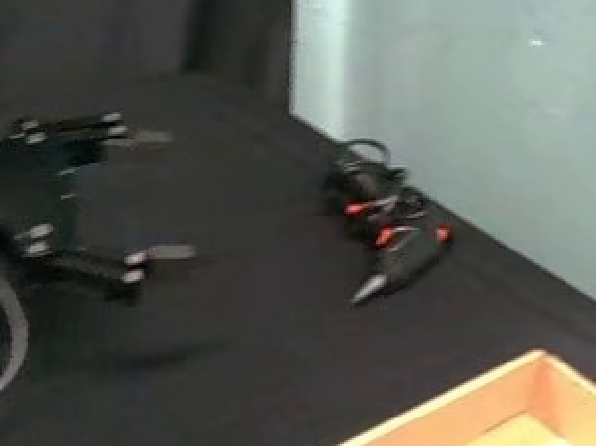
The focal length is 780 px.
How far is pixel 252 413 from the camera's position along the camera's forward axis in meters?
0.403

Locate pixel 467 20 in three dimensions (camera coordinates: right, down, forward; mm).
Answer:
(204, -243, 949)

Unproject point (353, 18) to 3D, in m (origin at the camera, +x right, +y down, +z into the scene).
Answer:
(0.079, -0.290, 1.129)

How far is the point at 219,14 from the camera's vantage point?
961mm

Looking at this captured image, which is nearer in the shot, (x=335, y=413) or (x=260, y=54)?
(x=335, y=413)

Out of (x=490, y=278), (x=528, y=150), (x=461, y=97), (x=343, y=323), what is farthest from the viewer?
(x=461, y=97)

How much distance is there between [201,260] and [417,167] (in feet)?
1.983

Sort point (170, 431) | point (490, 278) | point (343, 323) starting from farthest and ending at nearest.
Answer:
1. point (490, 278)
2. point (343, 323)
3. point (170, 431)

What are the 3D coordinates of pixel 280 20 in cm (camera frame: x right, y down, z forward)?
(-2.2, -26.0, 102.2)

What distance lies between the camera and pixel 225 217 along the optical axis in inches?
23.06

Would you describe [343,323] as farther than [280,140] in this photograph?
No

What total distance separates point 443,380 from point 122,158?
21.7 centimetres

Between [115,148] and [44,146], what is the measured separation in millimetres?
37

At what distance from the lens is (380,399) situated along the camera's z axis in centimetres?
42.2

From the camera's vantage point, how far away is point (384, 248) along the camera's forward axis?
528 millimetres

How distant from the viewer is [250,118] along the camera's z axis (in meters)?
0.765

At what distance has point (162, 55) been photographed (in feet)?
2.947

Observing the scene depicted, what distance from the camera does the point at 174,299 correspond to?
1.598 feet

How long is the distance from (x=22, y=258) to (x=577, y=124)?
0.672 metres

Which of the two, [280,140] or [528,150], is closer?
[280,140]

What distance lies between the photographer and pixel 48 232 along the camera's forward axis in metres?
0.338

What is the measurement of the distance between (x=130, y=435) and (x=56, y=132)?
154mm

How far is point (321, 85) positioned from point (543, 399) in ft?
2.696
